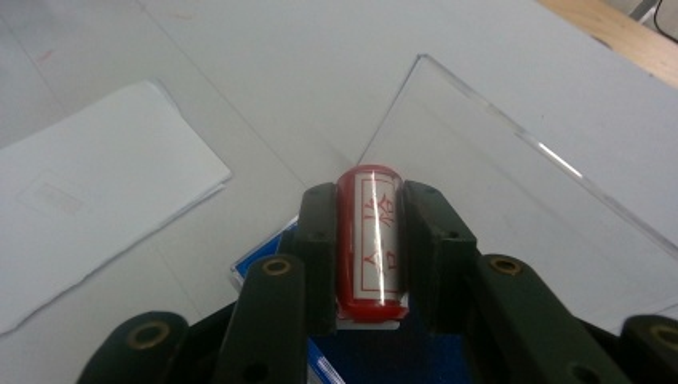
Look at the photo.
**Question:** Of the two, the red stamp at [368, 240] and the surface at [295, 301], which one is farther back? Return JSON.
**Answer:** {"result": "red stamp at [368, 240]"}

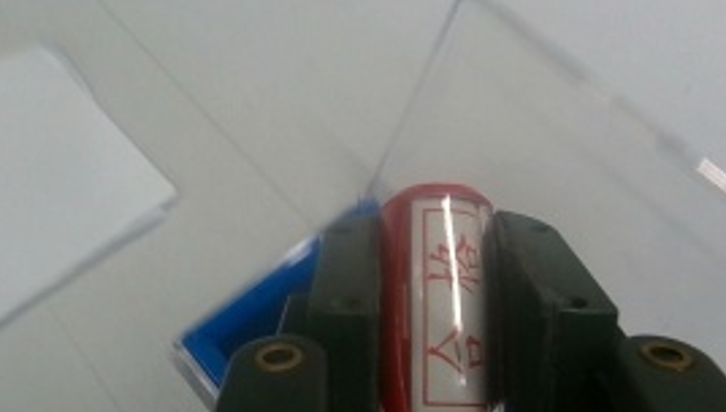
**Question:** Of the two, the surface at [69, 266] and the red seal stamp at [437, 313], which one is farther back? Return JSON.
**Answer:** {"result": "surface at [69, 266]"}

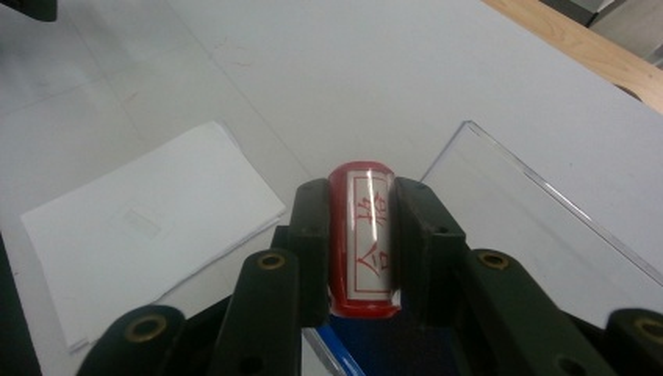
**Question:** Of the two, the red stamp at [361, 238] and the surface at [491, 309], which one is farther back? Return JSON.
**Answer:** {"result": "red stamp at [361, 238]"}

